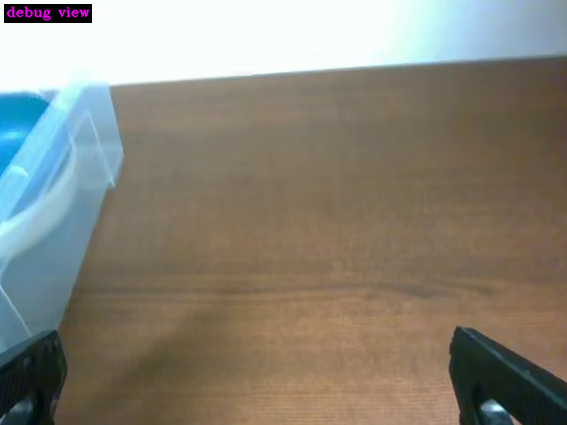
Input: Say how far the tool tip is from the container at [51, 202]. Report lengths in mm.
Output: About 245 millimetres
